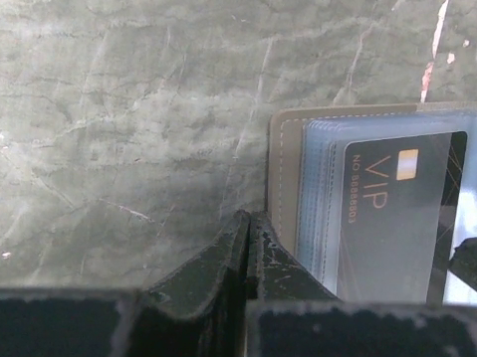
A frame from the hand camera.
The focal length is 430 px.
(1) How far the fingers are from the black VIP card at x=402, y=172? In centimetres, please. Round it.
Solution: ~6 centimetres
